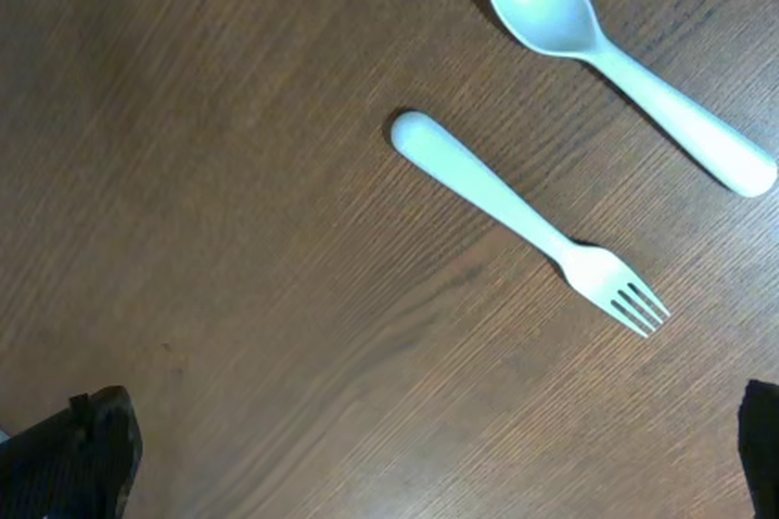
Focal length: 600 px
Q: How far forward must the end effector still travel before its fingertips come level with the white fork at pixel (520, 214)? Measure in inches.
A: 7.4 inches.
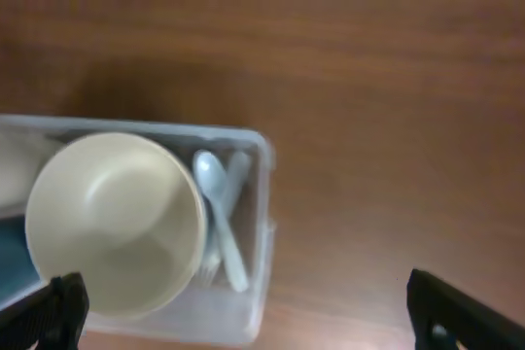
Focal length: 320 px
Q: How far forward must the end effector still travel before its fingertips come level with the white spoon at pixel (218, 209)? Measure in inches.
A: 9.5 inches.
